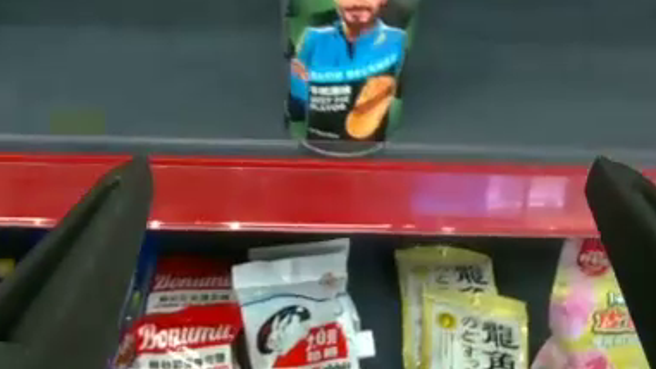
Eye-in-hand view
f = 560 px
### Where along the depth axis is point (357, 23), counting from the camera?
Close to 0.257 metres.

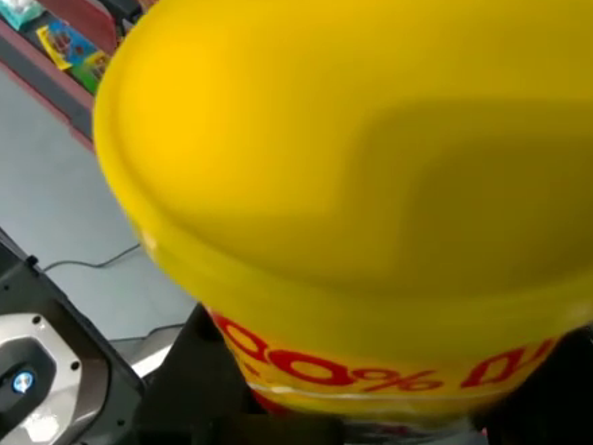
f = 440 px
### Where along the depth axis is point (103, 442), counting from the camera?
Close to 0.378 metres.

